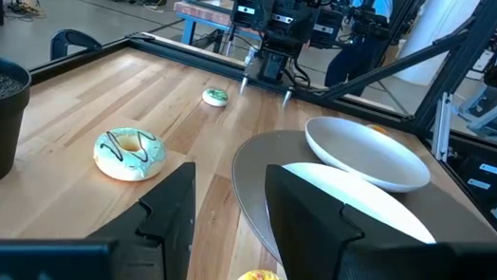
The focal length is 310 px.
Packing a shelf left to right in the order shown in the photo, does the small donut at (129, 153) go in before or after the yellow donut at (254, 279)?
before
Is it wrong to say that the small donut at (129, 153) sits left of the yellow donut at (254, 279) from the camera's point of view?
no
